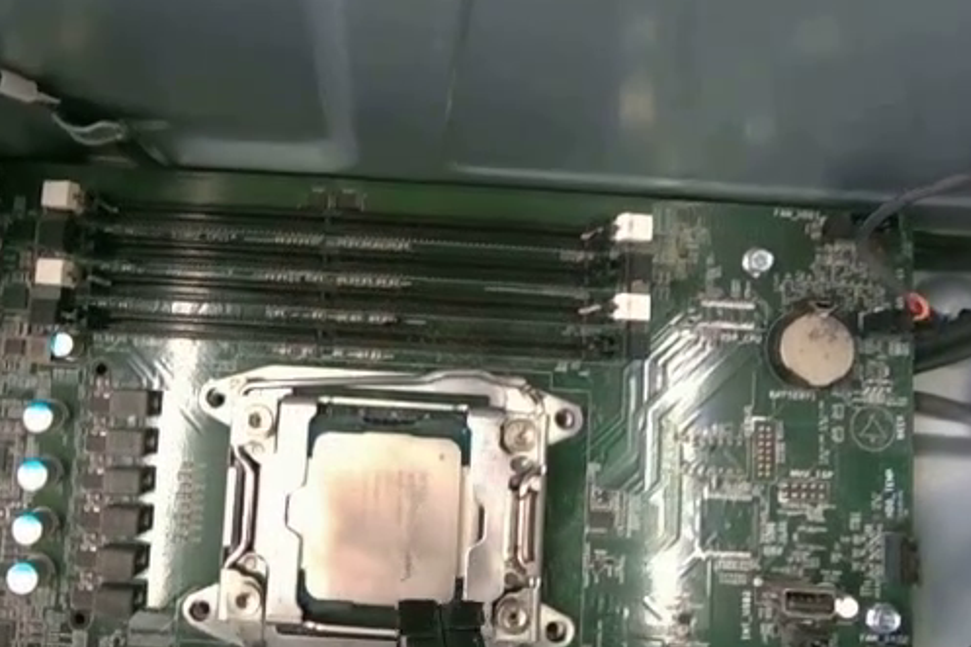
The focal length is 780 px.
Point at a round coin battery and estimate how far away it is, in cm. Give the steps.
Pixel: (813, 345)
Edge pixels: (770, 348), (856, 348)
Span in the image = 856 - 770 = 86 px
Real span ≈ 2.3 cm
Depth = focal length · real span / span in the image = 780 · 2.3 / 86 = 20.9 cm
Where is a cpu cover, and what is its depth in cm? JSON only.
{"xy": [264, 503], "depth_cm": 20.1}
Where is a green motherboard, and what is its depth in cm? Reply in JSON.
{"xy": [725, 446], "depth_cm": 20.9}
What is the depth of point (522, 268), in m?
0.210
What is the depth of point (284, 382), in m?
0.205
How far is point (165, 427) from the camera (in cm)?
20.8
